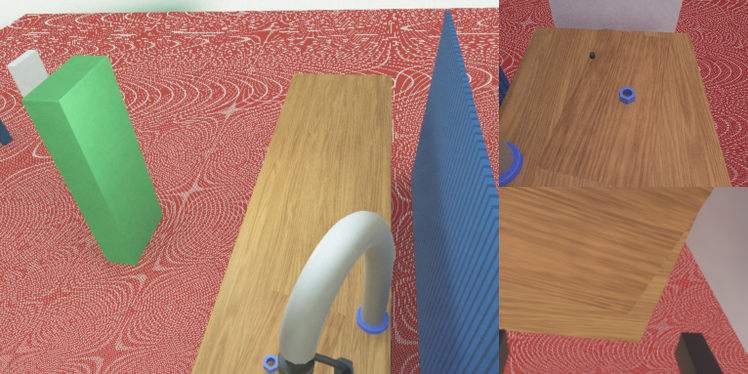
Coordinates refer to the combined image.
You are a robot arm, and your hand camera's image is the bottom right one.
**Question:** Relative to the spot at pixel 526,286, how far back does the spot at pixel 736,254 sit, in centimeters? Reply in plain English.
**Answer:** My estimate is 23.8 centimetres.

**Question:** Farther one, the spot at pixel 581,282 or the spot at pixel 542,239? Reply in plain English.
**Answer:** The spot at pixel 581,282, by depth.

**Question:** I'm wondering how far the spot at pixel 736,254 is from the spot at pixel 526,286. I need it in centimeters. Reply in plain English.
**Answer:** roughly 45.4 centimetres

